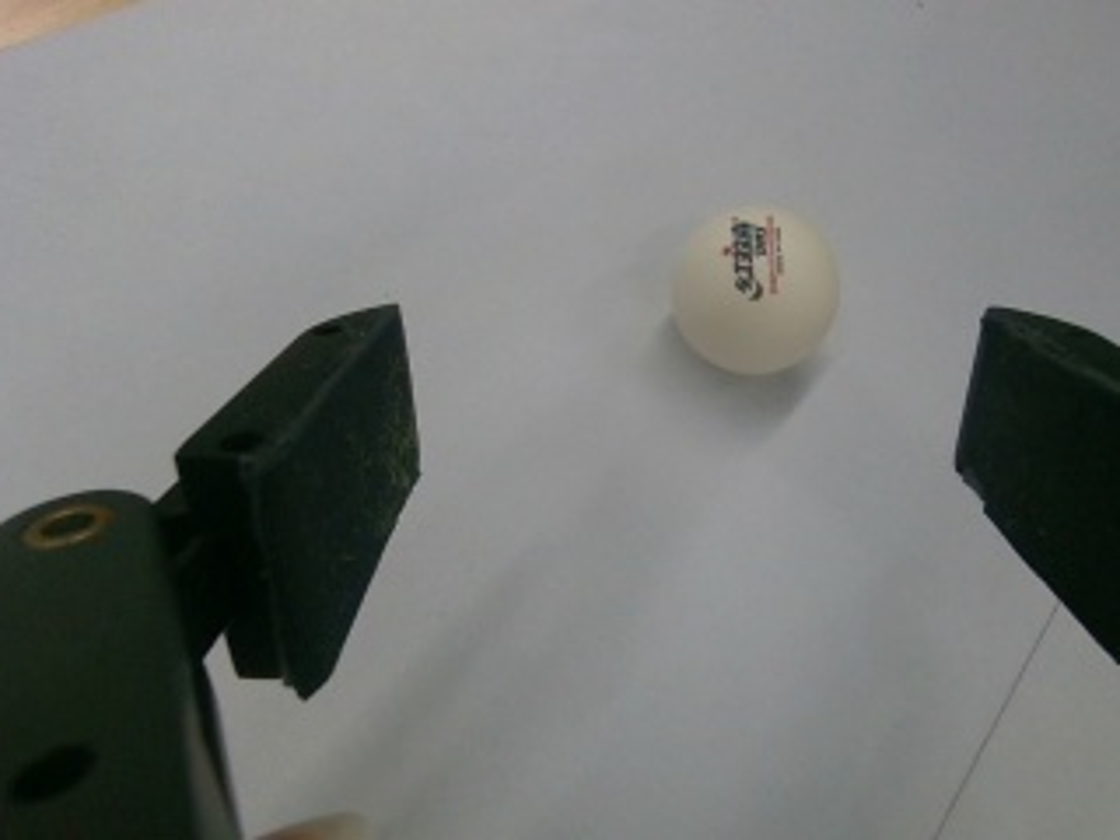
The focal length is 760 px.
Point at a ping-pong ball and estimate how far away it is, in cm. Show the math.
Pixel: (757, 295)
Edge pixels: (673, 290), (838, 290)
Apparent span = 838 − 673 = 165 px
Physical span ≈ 3.8 cm
Depth = focal length × physical span / apparent span = 760 × 3.8 / 165 = 17.5 cm
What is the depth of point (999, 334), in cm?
9.9
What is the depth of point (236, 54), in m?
0.221
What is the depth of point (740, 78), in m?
0.256
